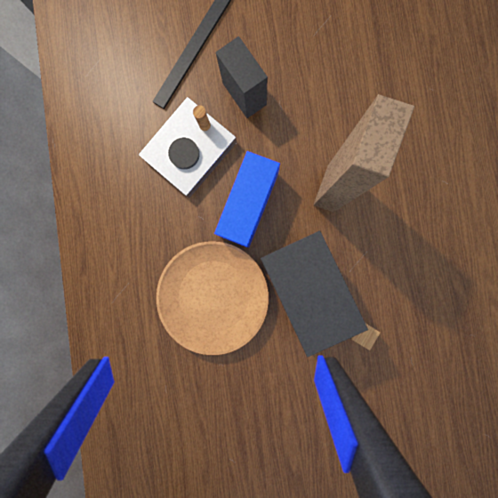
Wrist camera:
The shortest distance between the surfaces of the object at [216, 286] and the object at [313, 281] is 0.7 centimetres.
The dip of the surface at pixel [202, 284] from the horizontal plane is 0°.
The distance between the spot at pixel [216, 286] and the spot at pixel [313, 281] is 15.4 centimetres.
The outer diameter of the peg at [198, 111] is 1.8 centimetres.
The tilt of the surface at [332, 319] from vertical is 90°.
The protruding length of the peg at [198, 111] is 3.6 centimetres.
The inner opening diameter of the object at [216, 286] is 15.9 centimetres.
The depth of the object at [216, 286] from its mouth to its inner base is 1.5 centimetres.
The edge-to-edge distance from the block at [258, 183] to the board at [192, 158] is 3.6 centimetres.
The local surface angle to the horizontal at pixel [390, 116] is 0°.
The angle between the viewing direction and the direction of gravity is 4°.
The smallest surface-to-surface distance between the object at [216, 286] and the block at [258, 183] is 0.6 centimetres.
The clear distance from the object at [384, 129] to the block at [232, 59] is 13.6 centimetres.
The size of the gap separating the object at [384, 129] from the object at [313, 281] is 4.7 centimetres.
